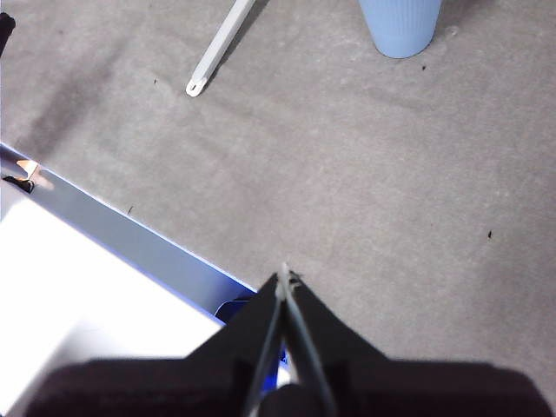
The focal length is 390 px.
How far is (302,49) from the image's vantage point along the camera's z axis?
41.9 cm

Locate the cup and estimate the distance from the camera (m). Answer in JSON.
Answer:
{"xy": [400, 24], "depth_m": 0.320}

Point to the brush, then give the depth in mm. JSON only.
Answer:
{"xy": [213, 56], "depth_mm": 443}

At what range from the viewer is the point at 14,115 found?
1.753ft

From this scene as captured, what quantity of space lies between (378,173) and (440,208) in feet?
0.203

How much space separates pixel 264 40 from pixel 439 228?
27.7cm

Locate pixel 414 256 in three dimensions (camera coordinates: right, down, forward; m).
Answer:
(0.108, 0.041, 0.325)

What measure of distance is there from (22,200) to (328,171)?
0.385 metres

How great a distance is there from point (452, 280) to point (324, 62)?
0.808 ft

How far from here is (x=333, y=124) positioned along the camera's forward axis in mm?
383

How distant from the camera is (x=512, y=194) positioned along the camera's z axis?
12.42 inches

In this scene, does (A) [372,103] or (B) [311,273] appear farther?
(A) [372,103]

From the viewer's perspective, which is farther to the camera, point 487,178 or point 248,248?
point 248,248

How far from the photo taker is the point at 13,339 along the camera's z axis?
429 millimetres

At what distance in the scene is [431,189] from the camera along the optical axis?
0.336 metres

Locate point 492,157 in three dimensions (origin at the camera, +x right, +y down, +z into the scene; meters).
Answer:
(0.173, -0.041, 0.328)

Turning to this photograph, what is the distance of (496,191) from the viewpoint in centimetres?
32.0

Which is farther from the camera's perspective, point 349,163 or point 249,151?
point 249,151

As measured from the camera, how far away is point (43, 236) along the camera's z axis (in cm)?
45.7
